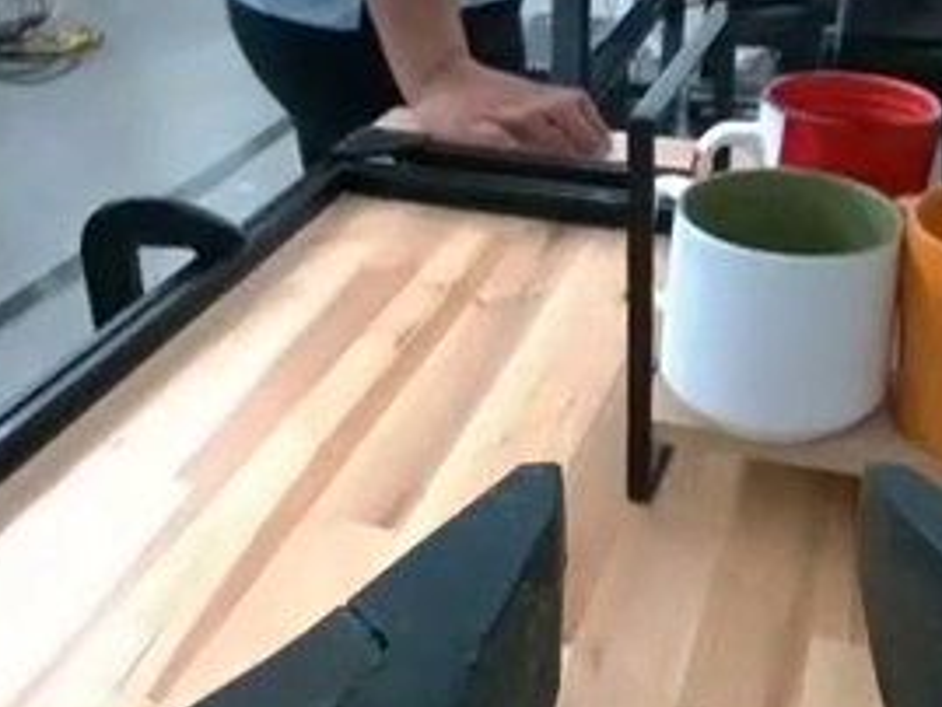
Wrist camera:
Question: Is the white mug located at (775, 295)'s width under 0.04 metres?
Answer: no

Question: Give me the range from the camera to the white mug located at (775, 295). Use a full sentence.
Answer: Looking through the camera, the white mug located at (775, 295) is about 0.44 metres away.

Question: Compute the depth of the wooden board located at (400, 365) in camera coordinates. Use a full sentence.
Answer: In this image, the depth of the wooden board located at (400, 365) is roughly 0.62 metres.

